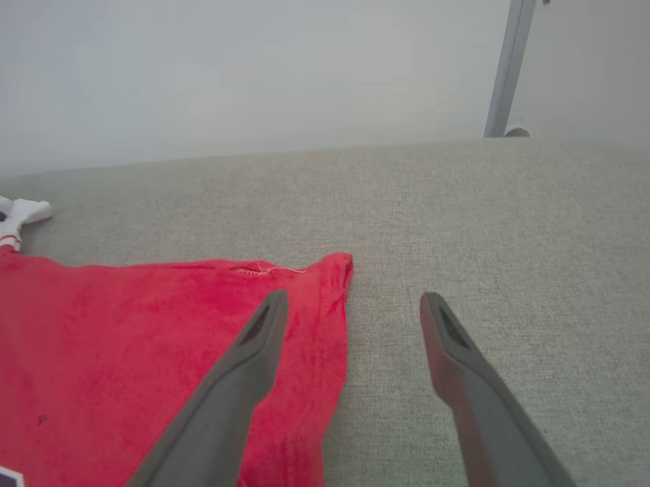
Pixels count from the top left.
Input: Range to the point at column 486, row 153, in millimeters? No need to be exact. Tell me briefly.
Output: Maybe 318 mm.
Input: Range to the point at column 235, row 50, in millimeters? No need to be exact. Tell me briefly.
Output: Maybe 446 mm.
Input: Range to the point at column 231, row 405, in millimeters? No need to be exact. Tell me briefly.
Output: Maybe 70 mm.
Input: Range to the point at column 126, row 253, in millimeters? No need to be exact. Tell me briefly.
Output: Maybe 262 mm.
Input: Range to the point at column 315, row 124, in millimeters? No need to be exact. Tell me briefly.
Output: Maybe 511 mm.
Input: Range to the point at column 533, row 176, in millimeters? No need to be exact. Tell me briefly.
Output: Maybe 283 mm.
